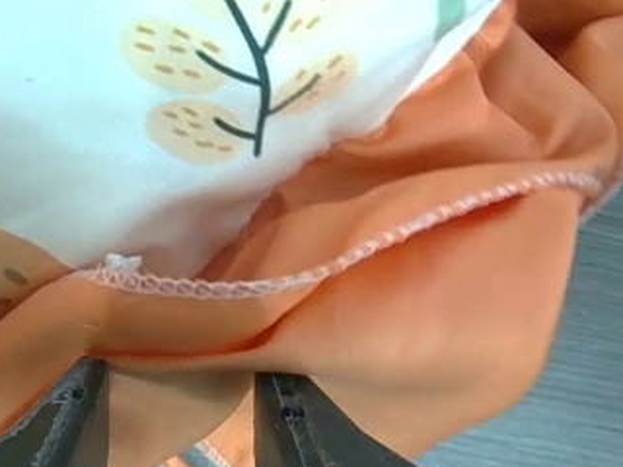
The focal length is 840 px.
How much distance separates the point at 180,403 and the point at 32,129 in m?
0.055

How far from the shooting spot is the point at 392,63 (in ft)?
0.506

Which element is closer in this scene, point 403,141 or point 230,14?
point 230,14

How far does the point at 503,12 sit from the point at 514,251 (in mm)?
54

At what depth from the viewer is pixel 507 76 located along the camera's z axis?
181 millimetres

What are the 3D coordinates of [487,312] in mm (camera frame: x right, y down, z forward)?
(29, 13, 146)

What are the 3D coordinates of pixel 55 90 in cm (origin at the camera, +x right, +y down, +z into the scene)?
(-4.0, -2.2, 12.8)

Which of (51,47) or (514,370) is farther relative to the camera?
(514,370)

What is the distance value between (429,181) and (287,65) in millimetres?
31

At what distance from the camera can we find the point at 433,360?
14.1 centimetres

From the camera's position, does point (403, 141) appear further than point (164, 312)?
Yes

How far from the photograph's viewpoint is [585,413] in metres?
0.310

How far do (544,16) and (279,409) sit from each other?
11.9 centimetres

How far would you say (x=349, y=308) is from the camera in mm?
137

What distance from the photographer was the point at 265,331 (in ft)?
0.444

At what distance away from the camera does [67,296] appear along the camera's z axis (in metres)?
0.135

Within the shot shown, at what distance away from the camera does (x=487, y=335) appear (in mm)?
145

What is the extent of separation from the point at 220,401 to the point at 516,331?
0.174 ft

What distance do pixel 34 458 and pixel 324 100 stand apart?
0.083m

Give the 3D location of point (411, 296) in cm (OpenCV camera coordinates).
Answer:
(1.6, 1.0, 14.0)

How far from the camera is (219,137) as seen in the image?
14.4 centimetres
